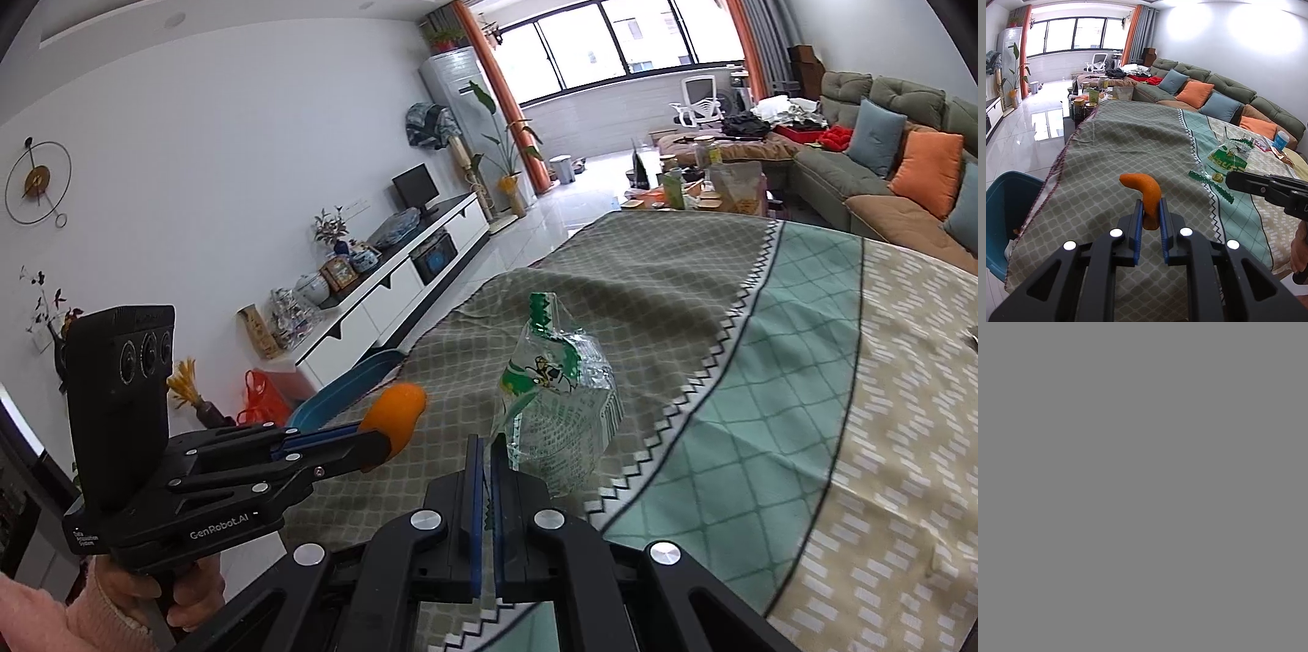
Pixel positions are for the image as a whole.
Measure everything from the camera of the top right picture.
From the camera, how far is the point at 1170,250, in centimeters?
Answer: ~6.9 cm
From the camera, how far is the hanging patterned tablecloth at 1127,134, in centimeters?
Answer: ~27.0 cm
From the camera, how far is the point at 1097,193, in centimeters?
Answer: ~16.5 cm
From the camera, how far is the point at 1170,53, in centimeters?
Answer: ~253.7 cm
From the camera, how far is the point at 1174,86, in centimeters?
Answer: ~199.3 cm
From the camera, how far is the point at 1149,96, in centimeters?
Answer: ~187.8 cm
